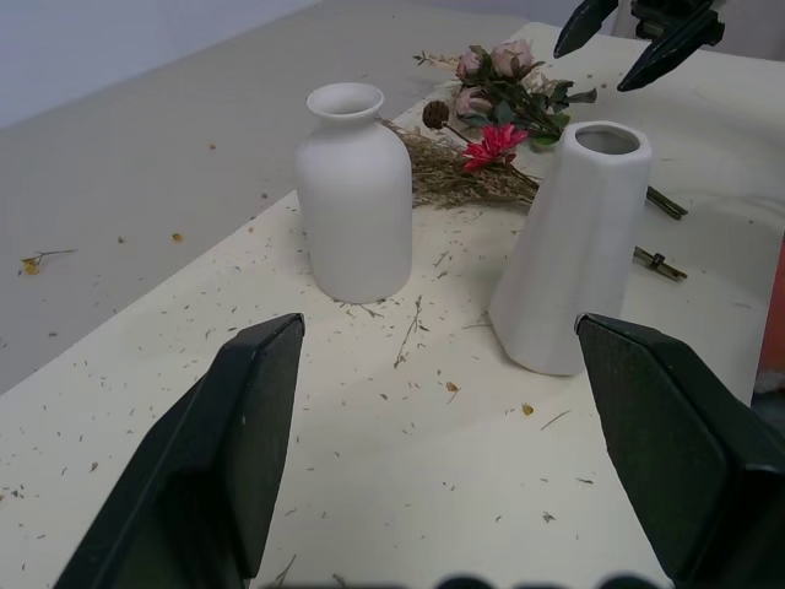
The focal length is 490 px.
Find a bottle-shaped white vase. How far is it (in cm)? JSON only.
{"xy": [568, 266], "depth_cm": 24.1}
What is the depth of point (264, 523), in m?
0.076
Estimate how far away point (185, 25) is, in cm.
67.6
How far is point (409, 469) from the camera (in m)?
0.255
